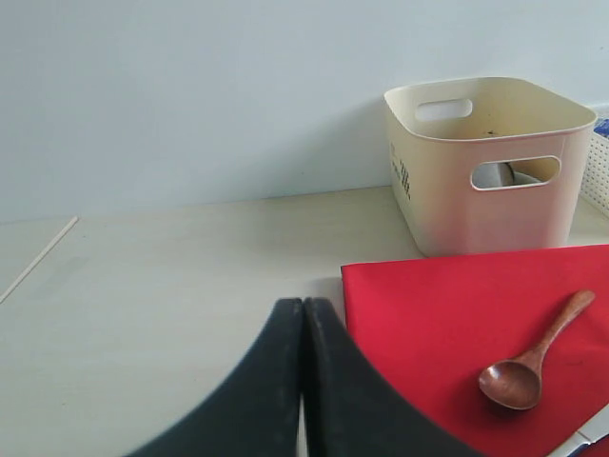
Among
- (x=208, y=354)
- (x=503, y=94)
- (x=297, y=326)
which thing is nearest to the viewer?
(x=297, y=326)

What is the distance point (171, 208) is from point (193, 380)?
355mm

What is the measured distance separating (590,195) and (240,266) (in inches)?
17.01

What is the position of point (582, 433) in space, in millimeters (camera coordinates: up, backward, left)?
(-141, -293, -174)

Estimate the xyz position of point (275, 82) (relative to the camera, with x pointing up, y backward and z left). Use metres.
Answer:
(0.163, -0.609, 0.036)

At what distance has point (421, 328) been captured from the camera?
1.279 feet

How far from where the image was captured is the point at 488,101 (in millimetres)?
629

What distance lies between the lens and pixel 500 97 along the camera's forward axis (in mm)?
618

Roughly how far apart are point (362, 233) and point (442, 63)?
0.806 ft

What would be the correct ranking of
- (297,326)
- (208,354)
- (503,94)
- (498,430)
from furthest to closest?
1. (503,94)
2. (208,354)
3. (498,430)
4. (297,326)

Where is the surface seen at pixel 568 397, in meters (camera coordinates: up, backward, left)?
(-0.128, -0.319, -0.179)

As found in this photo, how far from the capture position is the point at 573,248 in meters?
0.462

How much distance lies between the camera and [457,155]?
423 mm

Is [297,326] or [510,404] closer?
[297,326]

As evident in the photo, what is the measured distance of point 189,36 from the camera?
577 mm

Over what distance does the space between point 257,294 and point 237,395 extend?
41.5 cm

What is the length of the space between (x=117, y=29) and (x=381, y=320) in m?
0.457

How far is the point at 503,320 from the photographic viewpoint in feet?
1.278

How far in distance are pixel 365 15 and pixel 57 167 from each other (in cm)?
45.9

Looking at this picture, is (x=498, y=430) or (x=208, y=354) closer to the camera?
(x=498, y=430)

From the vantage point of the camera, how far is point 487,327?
1.259 feet

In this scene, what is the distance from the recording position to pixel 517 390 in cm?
32.4

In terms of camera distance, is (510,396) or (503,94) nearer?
(510,396)
